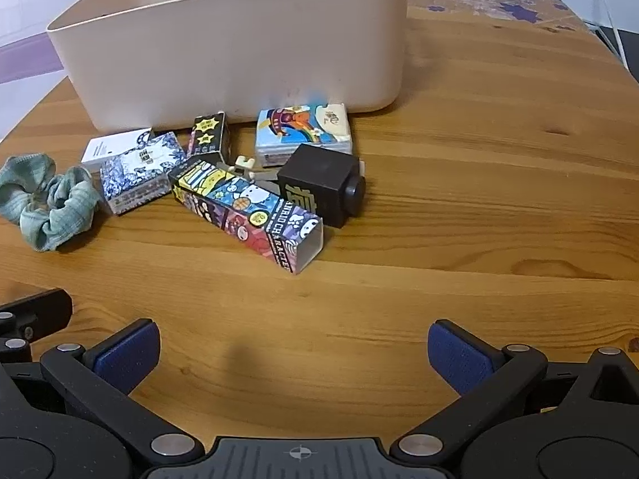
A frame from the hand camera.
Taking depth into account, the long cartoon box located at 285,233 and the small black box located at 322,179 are 1.5 inches apart.
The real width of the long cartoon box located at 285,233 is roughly 1.3 inches.
